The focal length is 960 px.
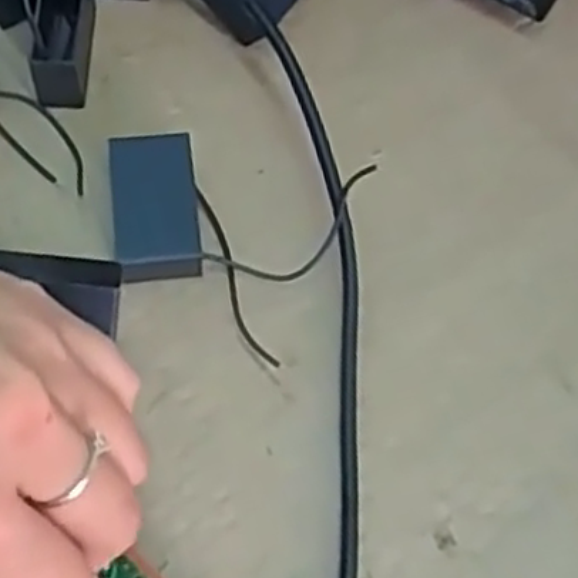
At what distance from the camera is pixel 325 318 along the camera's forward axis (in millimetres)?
322

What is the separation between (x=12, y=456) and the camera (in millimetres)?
198

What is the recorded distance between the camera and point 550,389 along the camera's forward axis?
1.054 ft

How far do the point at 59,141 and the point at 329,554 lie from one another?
16.7cm

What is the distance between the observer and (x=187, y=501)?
11.71 inches

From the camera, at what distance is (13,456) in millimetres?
199

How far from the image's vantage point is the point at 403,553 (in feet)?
0.979

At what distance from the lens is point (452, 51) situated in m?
0.371

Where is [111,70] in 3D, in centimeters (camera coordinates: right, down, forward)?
(-6.7, -8.3, 35.3)

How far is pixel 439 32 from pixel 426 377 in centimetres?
14.0

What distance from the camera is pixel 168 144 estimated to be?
1.070ft

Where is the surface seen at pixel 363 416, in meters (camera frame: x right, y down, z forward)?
(0.023, 0.039, 0.313)

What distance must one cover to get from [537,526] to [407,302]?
0.253 feet

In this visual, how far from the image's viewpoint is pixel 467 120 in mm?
357

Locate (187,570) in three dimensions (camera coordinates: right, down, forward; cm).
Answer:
(-3.1, 8.2, 28.8)

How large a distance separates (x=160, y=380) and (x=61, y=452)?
0.342 ft

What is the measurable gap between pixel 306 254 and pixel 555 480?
10.2cm

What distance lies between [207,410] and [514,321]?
106 millimetres
